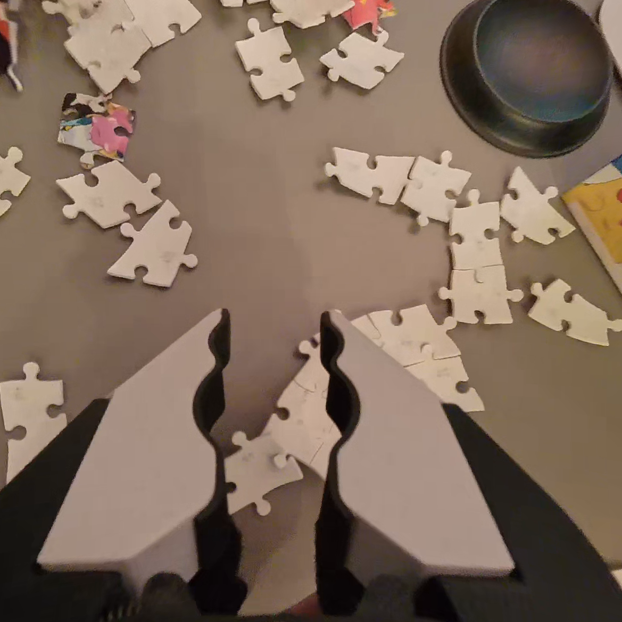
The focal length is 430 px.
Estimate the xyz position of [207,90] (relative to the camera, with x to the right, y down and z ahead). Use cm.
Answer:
(-5.0, -10.0, 20.7)

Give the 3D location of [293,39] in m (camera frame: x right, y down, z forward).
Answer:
(-0.010, -0.129, 0.223)

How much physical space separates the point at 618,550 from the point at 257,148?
24.2cm

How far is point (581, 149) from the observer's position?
24.0cm

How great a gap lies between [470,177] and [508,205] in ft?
0.07

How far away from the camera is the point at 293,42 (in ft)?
0.73

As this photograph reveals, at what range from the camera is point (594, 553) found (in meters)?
0.07

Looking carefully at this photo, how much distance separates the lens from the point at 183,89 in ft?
0.67

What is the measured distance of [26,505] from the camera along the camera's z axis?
6.3 cm

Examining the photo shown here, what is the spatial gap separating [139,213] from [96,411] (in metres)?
0.12

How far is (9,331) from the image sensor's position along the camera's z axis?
16.2 centimetres

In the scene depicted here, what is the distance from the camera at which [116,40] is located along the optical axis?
199mm

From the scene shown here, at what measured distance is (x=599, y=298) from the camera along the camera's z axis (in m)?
0.22

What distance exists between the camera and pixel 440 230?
0.21m

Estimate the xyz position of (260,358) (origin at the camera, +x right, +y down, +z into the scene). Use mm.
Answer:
(-23, 22, 181)
